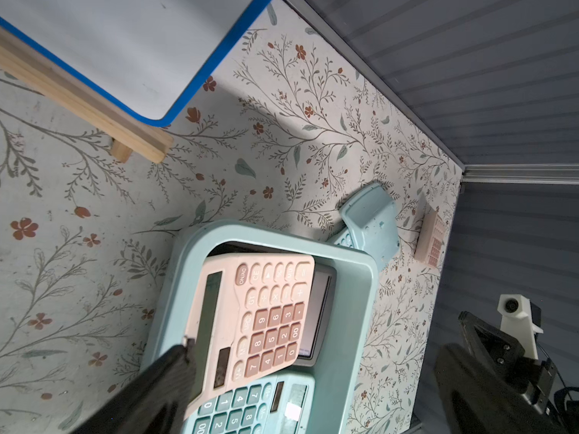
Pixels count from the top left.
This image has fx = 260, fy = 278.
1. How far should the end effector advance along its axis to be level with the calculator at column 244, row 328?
Roughly 9.9 centimetres
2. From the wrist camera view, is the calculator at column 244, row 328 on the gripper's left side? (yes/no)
Yes
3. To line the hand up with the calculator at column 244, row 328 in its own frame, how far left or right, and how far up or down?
6.0 centimetres left; 10.4 centimetres down
